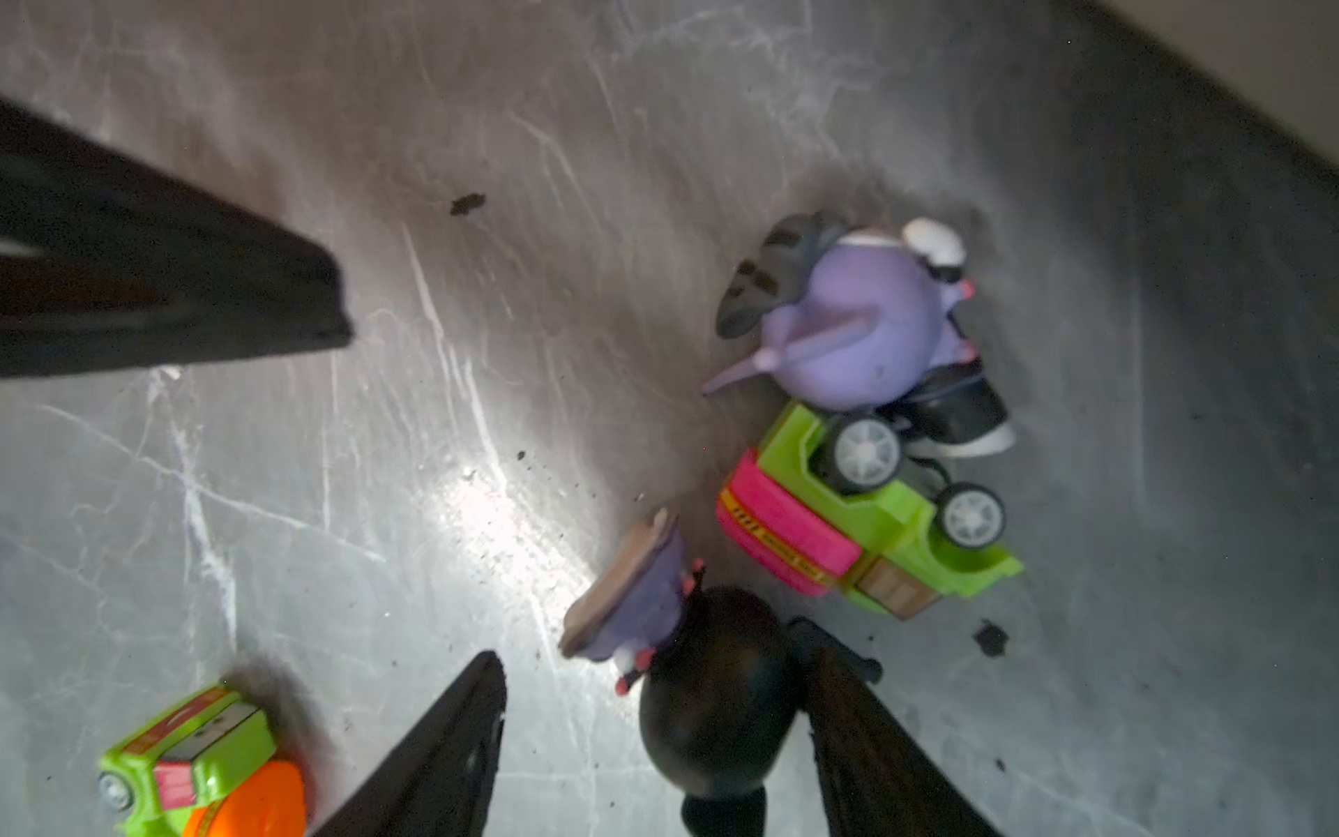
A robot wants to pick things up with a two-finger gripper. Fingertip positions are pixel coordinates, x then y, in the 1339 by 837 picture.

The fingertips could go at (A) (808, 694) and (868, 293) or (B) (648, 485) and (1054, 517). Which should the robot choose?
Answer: B

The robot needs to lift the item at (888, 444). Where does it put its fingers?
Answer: [[718, 552], [981, 253]]

